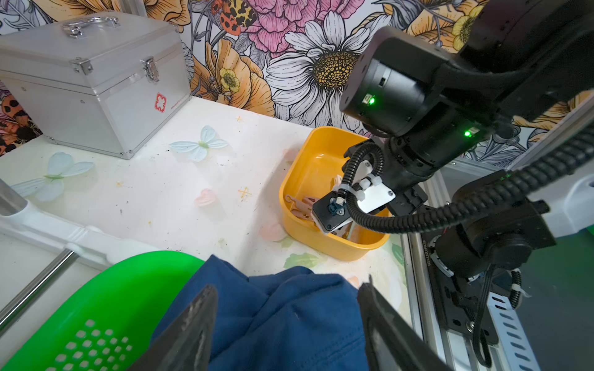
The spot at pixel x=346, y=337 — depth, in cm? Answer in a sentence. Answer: Relative to the camera, the spot at pixel x=346, y=337 sits at a depth of 13.0 cm.
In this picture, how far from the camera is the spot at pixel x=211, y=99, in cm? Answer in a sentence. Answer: The spot at pixel x=211, y=99 is at a depth of 64.2 cm.
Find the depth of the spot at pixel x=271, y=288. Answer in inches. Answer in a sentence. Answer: The spot at pixel x=271, y=288 has a depth from the camera of 6.6 in.
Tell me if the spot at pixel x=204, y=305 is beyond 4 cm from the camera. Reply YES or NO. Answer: YES.
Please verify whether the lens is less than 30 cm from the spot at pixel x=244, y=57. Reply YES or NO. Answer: NO.
